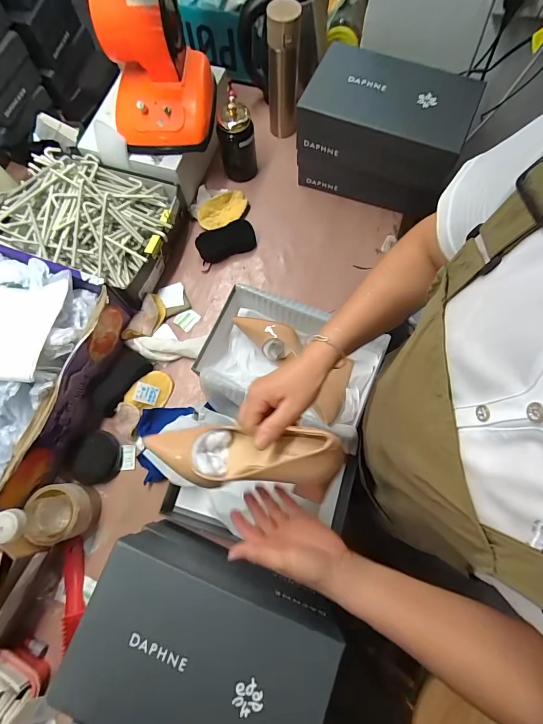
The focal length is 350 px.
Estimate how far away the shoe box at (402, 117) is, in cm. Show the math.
Endpoints: (299, 100), (463, 143)
True size ≈ 32.0 cm
Size in pixels = sqrt((463 - 299)^2 + (143 - 100)^2) = 170 px
Depth = focal length * true size / size in pixels = 350 * 32.0 / 170 = 65.9 cm
